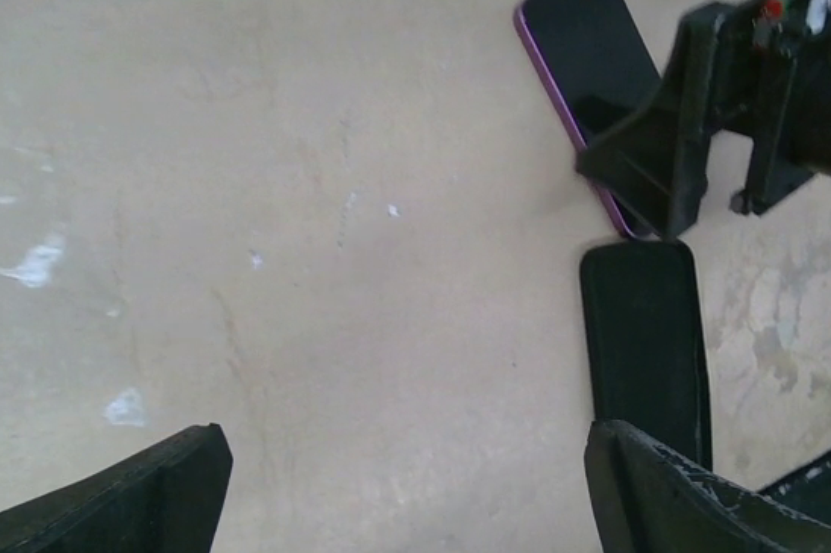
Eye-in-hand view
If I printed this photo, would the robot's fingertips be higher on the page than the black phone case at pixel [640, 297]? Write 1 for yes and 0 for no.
0.
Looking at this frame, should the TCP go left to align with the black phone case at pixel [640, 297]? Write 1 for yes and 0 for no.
0
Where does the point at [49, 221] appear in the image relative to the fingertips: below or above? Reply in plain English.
In the image, the point at [49, 221] is above the fingertips.
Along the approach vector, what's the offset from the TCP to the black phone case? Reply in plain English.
7.2 in along the approach axis.
